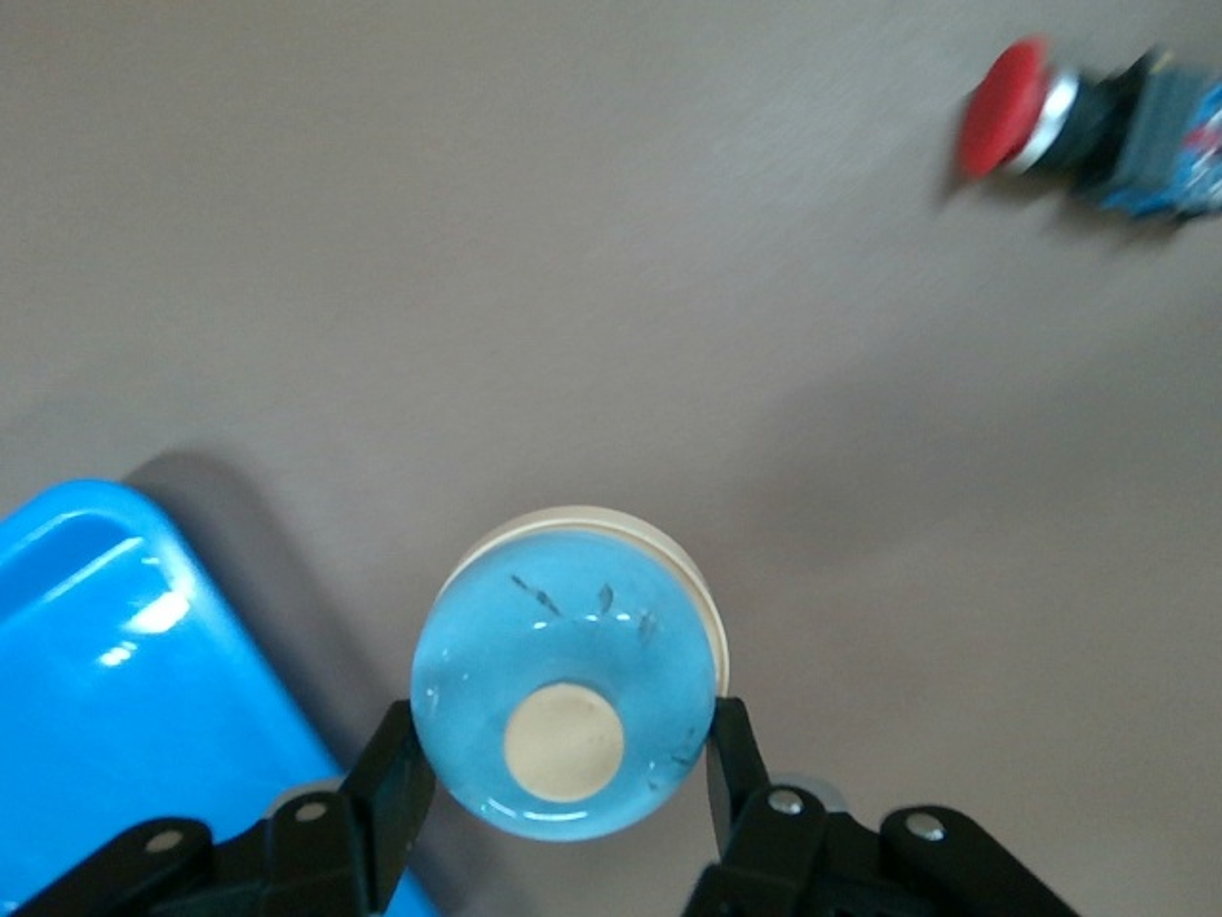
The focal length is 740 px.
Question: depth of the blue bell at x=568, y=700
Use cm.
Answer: 12.2 cm, roughly.

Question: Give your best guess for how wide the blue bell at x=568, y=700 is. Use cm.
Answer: Maybe 5.6 cm.

